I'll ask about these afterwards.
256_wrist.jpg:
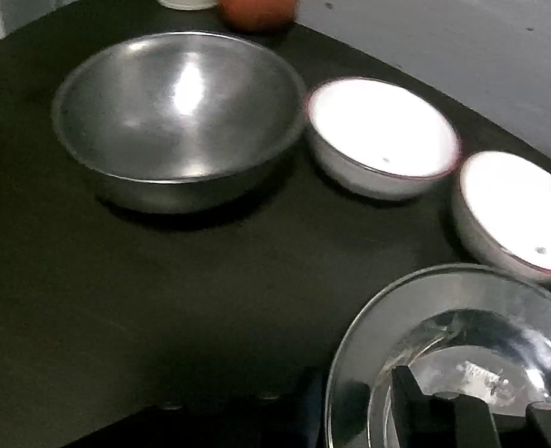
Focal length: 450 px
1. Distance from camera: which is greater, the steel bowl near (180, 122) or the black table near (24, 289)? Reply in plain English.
Farther: the steel bowl
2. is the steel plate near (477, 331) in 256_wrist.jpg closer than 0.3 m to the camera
Yes.
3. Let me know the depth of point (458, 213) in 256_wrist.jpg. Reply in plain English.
Its depth is about 0.224 m.
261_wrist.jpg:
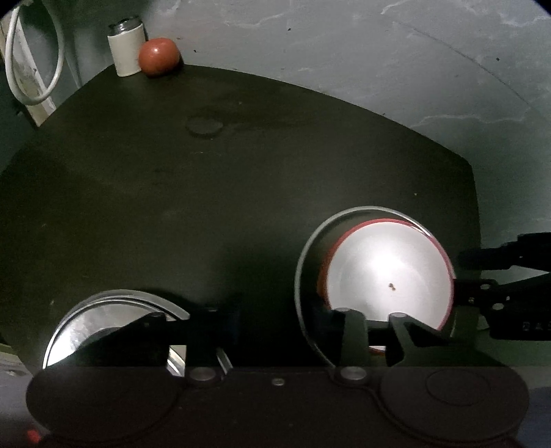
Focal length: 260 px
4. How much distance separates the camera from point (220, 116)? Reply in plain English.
Looks like 0.295 m.
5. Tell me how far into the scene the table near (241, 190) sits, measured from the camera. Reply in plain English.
Around 0.245 m.
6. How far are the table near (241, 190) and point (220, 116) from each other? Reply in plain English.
Around 0.123 m.
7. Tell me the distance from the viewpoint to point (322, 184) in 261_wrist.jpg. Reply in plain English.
It's about 0.257 m away.
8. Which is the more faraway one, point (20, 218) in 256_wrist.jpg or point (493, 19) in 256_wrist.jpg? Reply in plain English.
Point (493, 19) in 256_wrist.jpg, by depth.
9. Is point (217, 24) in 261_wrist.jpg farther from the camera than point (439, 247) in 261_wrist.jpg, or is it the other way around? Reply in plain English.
Probably point (217, 24) in 261_wrist.jpg.
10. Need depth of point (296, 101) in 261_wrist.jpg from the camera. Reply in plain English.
That's 0.321 m.
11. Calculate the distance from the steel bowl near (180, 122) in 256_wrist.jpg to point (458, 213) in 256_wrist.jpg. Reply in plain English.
The distance is about 0.165 m.
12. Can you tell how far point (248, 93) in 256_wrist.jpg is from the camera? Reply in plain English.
0.248 m or so.
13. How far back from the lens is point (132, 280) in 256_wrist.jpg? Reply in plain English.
Its depth is about 0.206 m.
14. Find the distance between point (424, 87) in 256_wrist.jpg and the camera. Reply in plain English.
I'd say 0.353 m.
